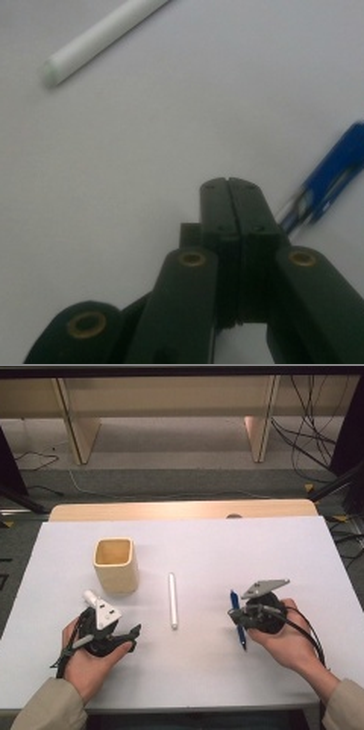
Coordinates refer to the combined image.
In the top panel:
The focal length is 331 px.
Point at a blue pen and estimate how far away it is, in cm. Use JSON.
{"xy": [333, 178], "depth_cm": 13.6}
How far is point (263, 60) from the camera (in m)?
0.17
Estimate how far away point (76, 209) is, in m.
0.14
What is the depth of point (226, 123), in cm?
15.9
